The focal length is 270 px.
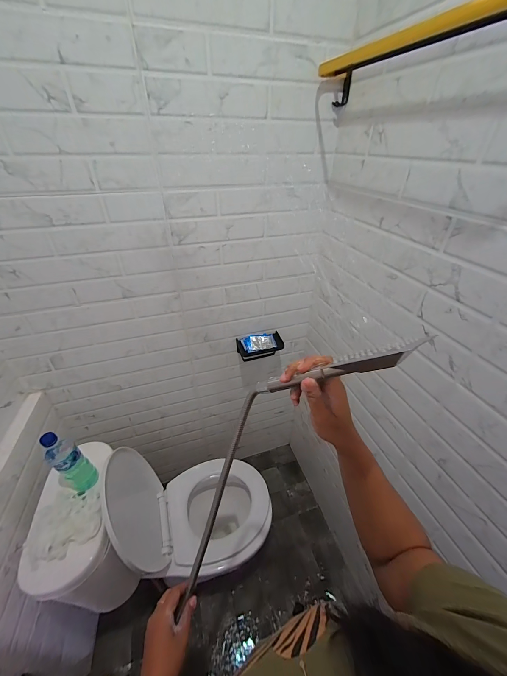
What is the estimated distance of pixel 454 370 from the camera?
0.561 meters

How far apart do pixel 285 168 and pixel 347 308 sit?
466 mm

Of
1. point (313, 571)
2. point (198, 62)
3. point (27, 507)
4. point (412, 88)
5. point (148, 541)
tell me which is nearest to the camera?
point (412, 88)

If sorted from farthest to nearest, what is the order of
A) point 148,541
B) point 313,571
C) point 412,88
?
point 313,571 > point 148,541 > point 412,88

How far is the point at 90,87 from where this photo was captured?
0.568 meters

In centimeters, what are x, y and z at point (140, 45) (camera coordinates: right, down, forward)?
(-23.5, -61.2, 55.8)

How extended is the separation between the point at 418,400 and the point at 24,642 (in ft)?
3.929

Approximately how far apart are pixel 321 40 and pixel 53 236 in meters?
0.815

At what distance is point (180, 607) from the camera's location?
450 mm

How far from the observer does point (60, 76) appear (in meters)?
0.547

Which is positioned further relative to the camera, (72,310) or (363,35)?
(72,310)

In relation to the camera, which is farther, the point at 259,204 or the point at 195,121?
the point at 259,204

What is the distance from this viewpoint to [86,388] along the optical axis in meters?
1.010

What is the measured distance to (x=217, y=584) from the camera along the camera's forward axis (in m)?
1.114

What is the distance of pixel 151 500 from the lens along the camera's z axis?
1.004 meters

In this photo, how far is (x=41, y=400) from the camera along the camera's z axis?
930 millimetres

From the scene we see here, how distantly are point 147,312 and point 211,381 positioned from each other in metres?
0.426

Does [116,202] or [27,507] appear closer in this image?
[116,202]

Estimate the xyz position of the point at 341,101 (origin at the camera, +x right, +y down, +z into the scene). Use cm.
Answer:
(23.5, -63.5, 71.7)

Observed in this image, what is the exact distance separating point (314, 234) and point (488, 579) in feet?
3.180

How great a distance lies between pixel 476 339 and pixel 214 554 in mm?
1034

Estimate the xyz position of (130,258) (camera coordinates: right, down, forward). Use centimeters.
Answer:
(-36.3, -23.5, 78.9)

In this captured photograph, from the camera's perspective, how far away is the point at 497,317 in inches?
18.51
